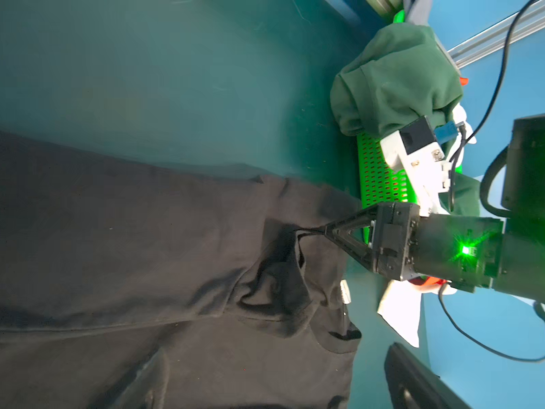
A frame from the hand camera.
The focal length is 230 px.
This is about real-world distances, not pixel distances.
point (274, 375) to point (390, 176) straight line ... 28.6 centimeters
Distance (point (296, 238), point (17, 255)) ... 21.8 centimeters
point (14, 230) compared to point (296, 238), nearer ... point (14, 230)
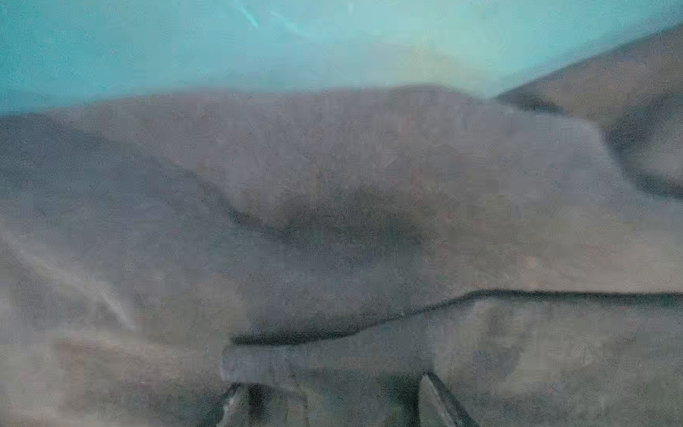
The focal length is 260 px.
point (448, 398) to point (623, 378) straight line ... 6.3 centimeters
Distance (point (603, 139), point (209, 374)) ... 14.7 centimeters
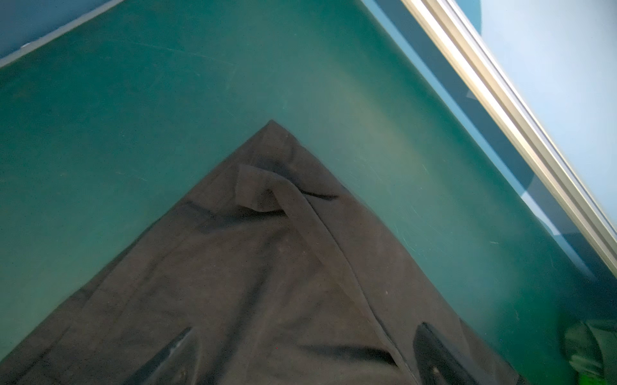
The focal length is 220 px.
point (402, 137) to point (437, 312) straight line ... 23.5 centimeters
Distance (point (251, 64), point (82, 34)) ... 15.0 centimeters
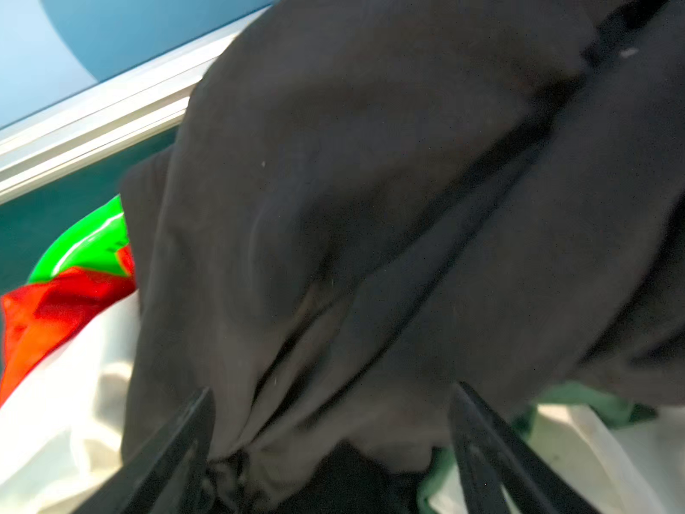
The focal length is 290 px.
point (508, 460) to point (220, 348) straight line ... 11.0 centimeters
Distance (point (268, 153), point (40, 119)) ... 21.2 centimeters
